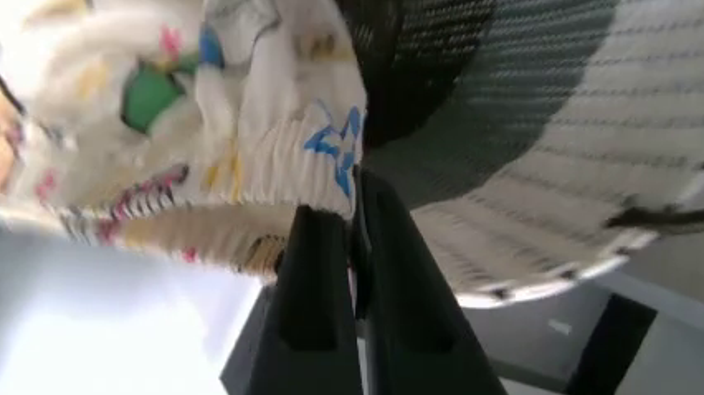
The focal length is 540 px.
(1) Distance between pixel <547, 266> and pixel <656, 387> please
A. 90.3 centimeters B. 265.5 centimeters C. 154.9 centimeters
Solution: A
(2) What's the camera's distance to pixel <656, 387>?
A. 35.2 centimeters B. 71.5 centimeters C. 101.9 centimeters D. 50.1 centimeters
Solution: C
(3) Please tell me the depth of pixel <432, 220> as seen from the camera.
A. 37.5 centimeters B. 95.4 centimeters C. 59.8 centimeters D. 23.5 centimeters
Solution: A
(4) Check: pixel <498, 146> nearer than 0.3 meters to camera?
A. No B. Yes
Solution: A
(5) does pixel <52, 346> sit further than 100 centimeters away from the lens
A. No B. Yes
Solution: A
